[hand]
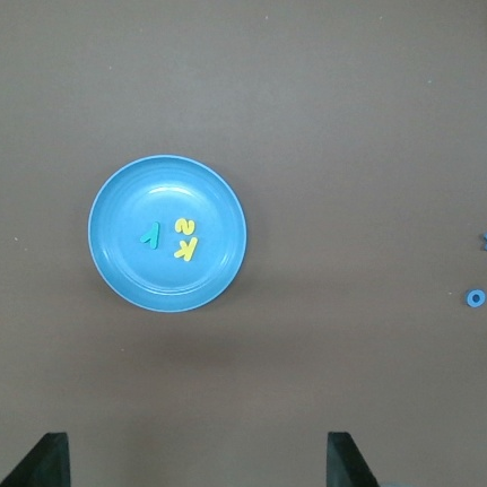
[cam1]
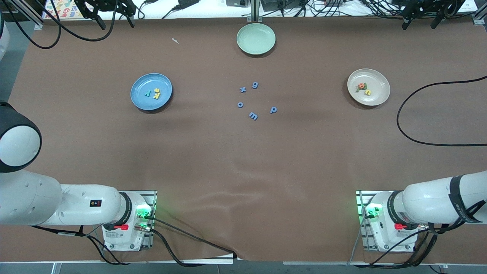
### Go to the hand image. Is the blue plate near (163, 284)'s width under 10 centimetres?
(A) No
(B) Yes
A

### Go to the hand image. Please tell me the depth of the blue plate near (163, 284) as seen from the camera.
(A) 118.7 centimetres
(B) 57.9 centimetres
B

